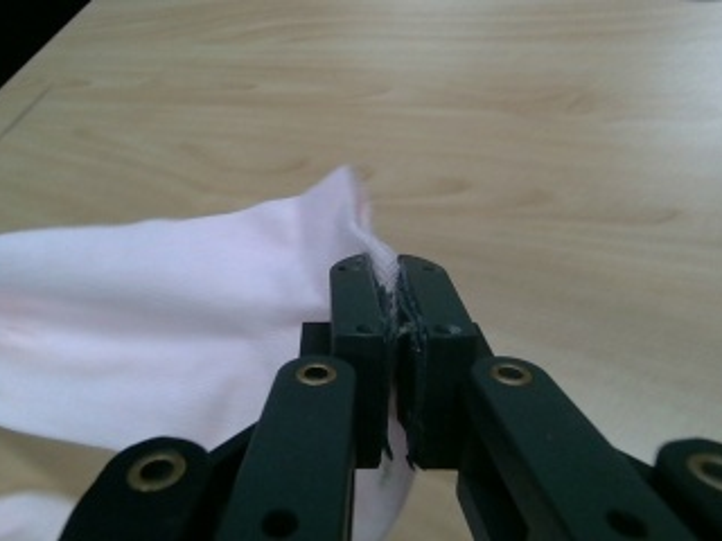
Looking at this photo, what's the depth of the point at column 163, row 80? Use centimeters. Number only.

36.9

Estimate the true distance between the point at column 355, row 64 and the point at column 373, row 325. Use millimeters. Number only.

270

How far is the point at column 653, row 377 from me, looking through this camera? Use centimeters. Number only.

16.3

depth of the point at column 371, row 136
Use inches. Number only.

10.5

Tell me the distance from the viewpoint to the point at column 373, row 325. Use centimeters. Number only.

7.6

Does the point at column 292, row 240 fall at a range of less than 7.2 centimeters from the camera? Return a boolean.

False

